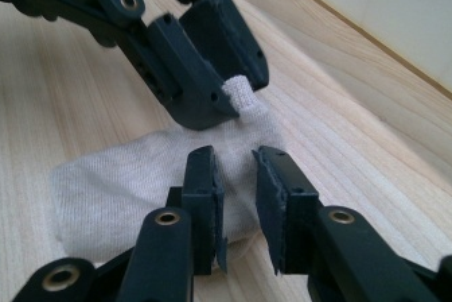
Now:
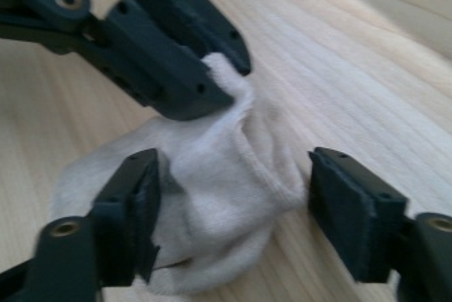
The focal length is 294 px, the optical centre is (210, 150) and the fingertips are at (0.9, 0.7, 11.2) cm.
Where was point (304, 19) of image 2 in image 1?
[279, 76]
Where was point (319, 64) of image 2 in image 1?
[287, 110]
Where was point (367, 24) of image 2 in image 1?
[326, 88]
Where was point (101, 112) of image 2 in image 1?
[94, 121]
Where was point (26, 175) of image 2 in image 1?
[6, 167]
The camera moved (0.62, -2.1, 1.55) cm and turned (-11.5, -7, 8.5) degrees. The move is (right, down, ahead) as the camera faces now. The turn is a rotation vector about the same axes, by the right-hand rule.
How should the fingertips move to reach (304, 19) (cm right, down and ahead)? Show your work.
Same point in image 1: (279, 76)
Lens distortion: small
With the camera's turn undone = (279, 76) rotated by (11.5, 7, -8.5) degrees = (308, -9)
Disparity in y = -9 − 19 = -28 px
Pixels from centre = -9 − 150 = -159 px
Depth = (focal length × move down − pixels from centre × move ahead) ÷ disparity = (294 × (-2.1) − (-159) × 1.55) ÷ (-28) = (-617.4 − (-246.45)) ÷ (-28) = -370.95 ÷ (-28) = 13.2 cm
Right of the camera = (x − centre x) × depth ÷ focal length = (304 − 210) × 13.2 ÷ 294 = 4.2 cm
Down from the camera = (y − centre y) × depth ÷ focal length = (19 − 150) × 13.2 ÷ 294 = -5.9 cm
Offset = (right, down, depth) − fingertips = (4.2, -5.9, 13.2) − (0.9, 0.7, 11.2) = (3.3, -6.6, 2.0) cm
Would closing now pinch that exact spot? no
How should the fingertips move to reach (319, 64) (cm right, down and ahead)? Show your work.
Same point in image 1: (287, 110)
Lens distortion: small
With the camera's turn undone = (287, 110) rotated by (11.5, 7, -8.5) degrees = (320, 29)
Disparity in y = 29 − 64 = -35 px
Pixels from centre = 29 − 150 = -121 px
Depth = (focal length × move down − pixels from centre × move ahead) ÷ disparity = (294 × (-2.1) − (-121) × 1.55) ÷ (-35) = (-617.4 − (-187.55)) ÷ (-35) = -429.85 ÷ (-35) = 12.3 cm
Right of the camera = (x − centre x) × depth ÷ focal length = (319 − 210) × 12.3 ÷ 294 = 4.6 cm
Down from the camera = (y − centre y) × depth ÷ focal length = (64 − 150) × 12.3 ÷ 294 = -3.6 cm
Offset = (right, down, depth) − fingertips = (4.6, -3.6, 12.3) − (0.9, 0.7, 11.2) = (3.7, -4.3, 1.1) cm
Would closing now pinch that exact spot? no
